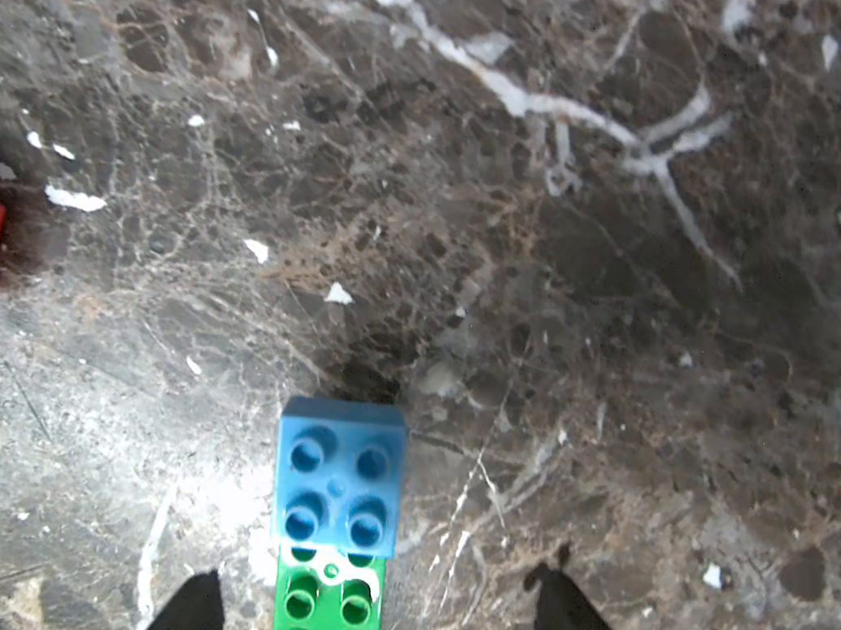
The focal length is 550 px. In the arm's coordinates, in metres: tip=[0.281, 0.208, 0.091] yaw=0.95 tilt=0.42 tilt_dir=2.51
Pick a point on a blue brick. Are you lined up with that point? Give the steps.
Blue brick: pixel (341, 475)
Where the gripper would land: (372, 501)
Offset right in the picture ≈ -0.008 m
Offset up in the picture ≈ 0.006 m
Picture right, in the arm's axes = (cos(yaw), sin(yaw)) = (cos(0.95), sin(0.95)) = (0.582, 0.813)
Picture up, in the arm's axes = (-sin(yaw), cos(yaw)) = (-0.813, 0.582)
Move = offset right × picture right + offset up × picture up = -0.008 × (0.582, 0.813) + 0.006 × (-0.813, 0.582) = (-0.010, -0.003) m
Goal = tip + move = (0.281, 0.208) + (-0.010, -0.003) = (0.271, 0.205) m
Length of the move = √((-0.010)² + (-0.003)²) = 0.010 m
Lined up (within 0.02 m)? 0.010 < 0.02, so yes
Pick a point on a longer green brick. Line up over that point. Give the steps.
Longer green brick: pixel (328, 623)
Where the gripper would land: (372, 501)
Offset right in the picture ≈ -0.013 m
Offset up in the picture ≈ -0.041 m
Picture right, in the arm's axes = (cos(yaw), sin(yaw)) = (cos(0.95), sin(0.95)) = (0.582, 0.813)
Picture up, in the arm's axes = (-sin(yaw), cos(yaw)) = (-0.813, 0.582)
Move = offset right × picture right + offset up × picture up = -0.013 × (0.582, 0.813) + (-0.041) × (-0.813, 0.582) = (0.026, -0.034) m
Goal = tip + move = (0.281, 0.208) + (0.026, -0.034) = (0.307, 0.174) m
Length of the move = √(0.026² + (-0.034)²) = 0.043 m
Already lined up (within 0.02 m)? 0.043 ≥ 0.02, so no
